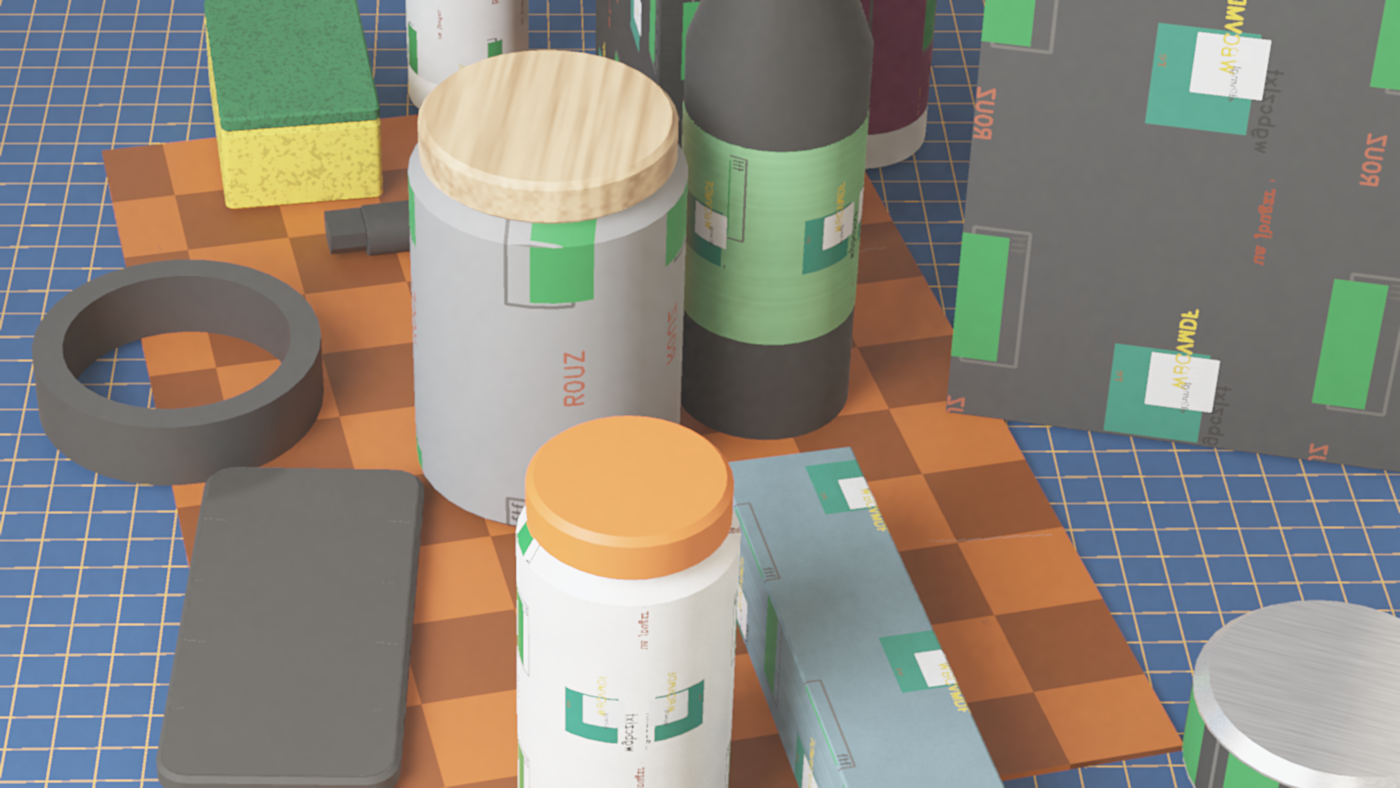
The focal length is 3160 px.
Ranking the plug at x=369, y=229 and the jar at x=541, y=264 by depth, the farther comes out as the plug.
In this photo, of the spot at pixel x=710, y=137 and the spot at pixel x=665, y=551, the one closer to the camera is the spot at pixel x=665, y=551.
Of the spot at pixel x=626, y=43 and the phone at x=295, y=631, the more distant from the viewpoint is the spot at pixel x=626, y=43.
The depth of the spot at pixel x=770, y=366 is 104.7 cm.
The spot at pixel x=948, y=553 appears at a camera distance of 102.1 cm.
